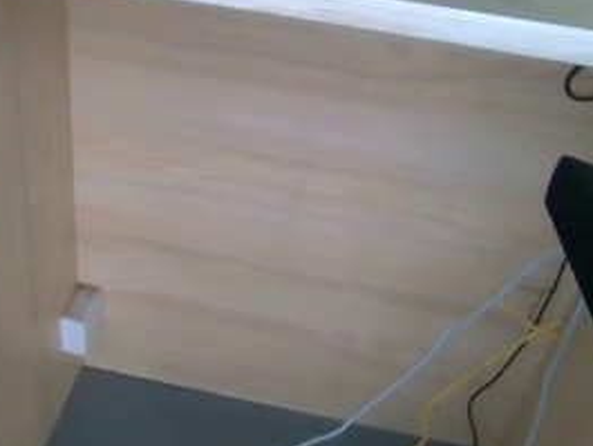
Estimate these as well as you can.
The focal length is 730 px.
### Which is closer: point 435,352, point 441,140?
Looks like point 441,140.

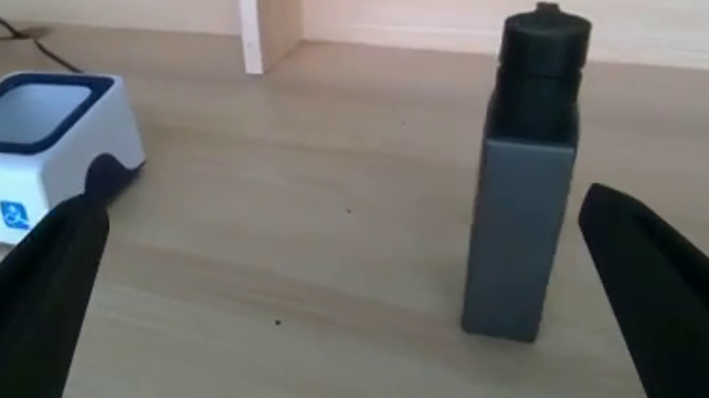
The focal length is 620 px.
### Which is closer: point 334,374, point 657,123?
Looks like point 334,374.

